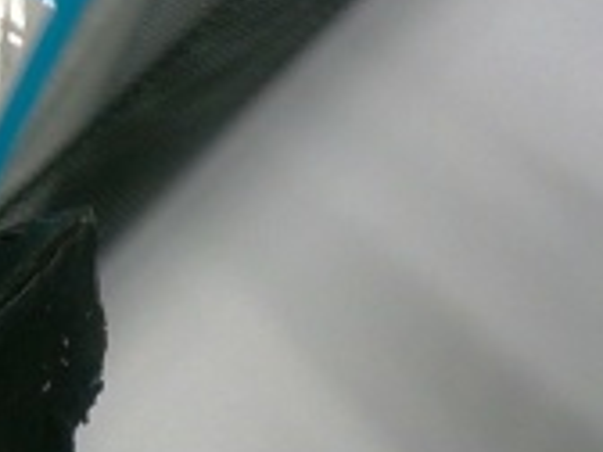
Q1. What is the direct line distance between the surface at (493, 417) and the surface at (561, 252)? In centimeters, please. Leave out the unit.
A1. 6

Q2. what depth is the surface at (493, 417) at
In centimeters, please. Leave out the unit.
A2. 22

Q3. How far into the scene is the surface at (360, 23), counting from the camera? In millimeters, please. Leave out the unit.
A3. 299

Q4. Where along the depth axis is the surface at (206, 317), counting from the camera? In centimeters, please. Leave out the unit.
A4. 26

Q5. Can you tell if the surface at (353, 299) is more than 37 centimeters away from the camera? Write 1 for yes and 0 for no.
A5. 0

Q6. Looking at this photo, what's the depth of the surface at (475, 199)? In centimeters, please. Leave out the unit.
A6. 25

